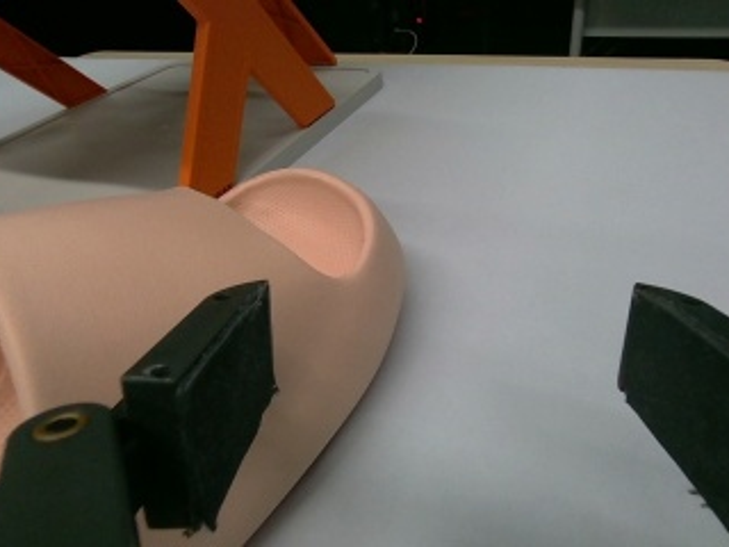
Query: Is the separation between the spot at [390, 470] and the camera under 31 centimetres? Yes or no?
Result: Yes.
Query: What's the camera's distance to the spot at [386, 347] in centimeters?
Result: 16.7
Query: how far behind the spot at [206, 215], depth-wise, is the spot at [322, 92] in centimeters?
Result: 17.2
Query: What's the straight distance from the spot at [386, 347] over to the spot at [35, 46] in centimeters?
Result: 38.7
